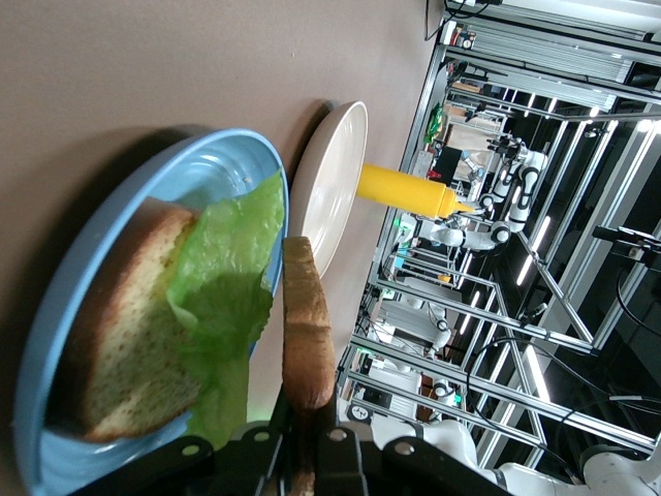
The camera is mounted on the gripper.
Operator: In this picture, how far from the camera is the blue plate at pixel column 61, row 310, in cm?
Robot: ~12.6 cm
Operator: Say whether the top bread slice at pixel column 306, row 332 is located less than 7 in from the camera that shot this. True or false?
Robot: true
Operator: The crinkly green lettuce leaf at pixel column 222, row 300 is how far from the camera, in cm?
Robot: ~18.6 cm
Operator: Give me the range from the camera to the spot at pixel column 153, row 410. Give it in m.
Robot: ~0.191 m
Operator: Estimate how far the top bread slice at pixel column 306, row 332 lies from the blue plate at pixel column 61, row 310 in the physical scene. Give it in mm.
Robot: ~79 mm
